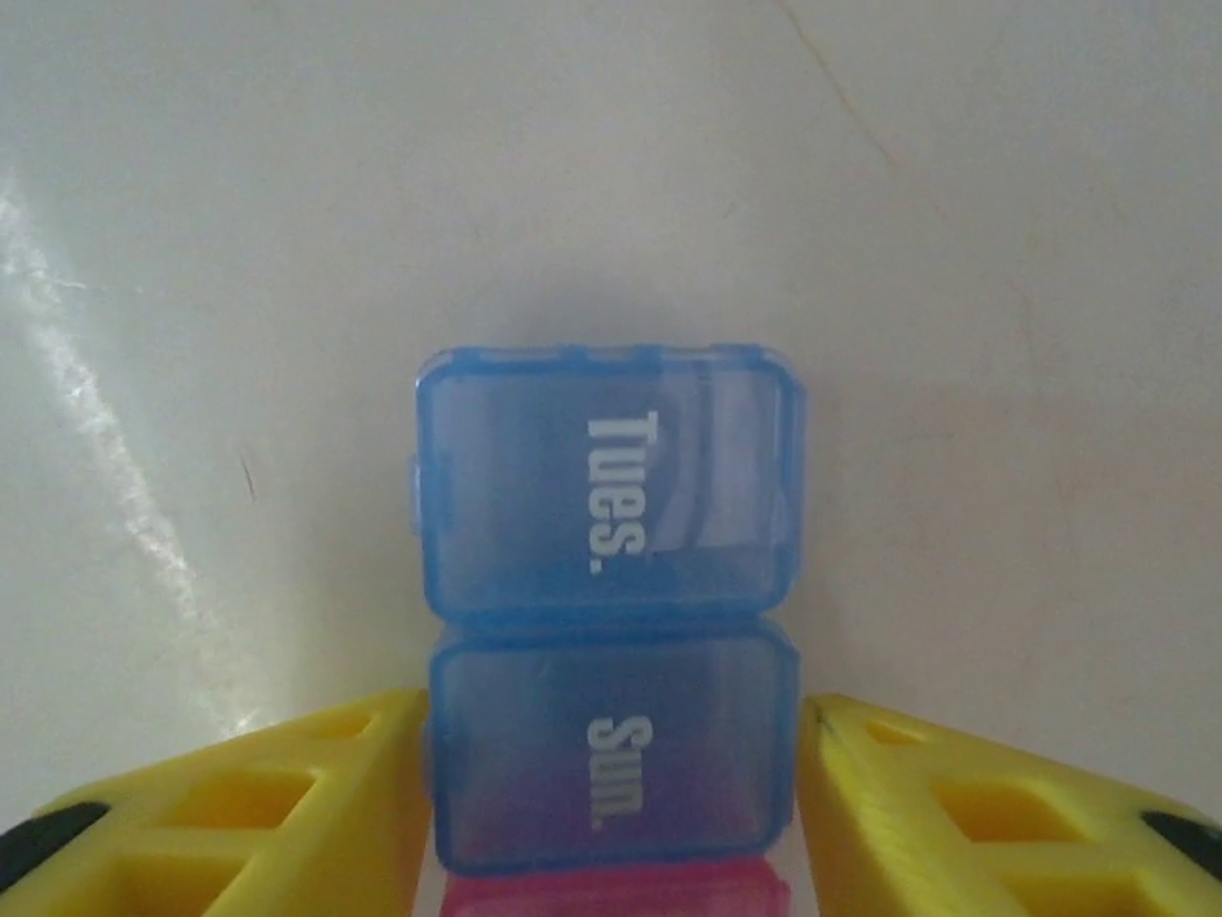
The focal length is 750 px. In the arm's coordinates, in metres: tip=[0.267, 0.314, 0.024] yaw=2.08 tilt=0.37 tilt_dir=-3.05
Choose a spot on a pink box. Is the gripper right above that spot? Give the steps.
Pink box: pixel (608, 891)
Spot straight below the gripper: (617, 726)
Error right in the picture ≈ -0.002 m
Error up in the picture ≈ -0.016 m
Picture right, in the arm's axes = (cos(yaw), sin(yaw)) = (cos(2.08), sin(2.08)) = (-0.487, 0.873)
Picture up, in the arm's axes = (-sin(yaw), cos(yaw)) = (-0.873, -0.487)
Move = error right × picture right + error up × picture up = -0.002 × (-0.487, 0.873) + (-0.016) × (-0.873, -0.487) = (0.015, 0.006) m
New position = tip + move = (0.267, 0.314) + (0.015, 0.006) = (0.282, 0.320) m
Distance to move = √(0.015² + 0.006²) = 0.016 m
Lined up (within 0.02 m)? 0.016 < 0.02, so yes
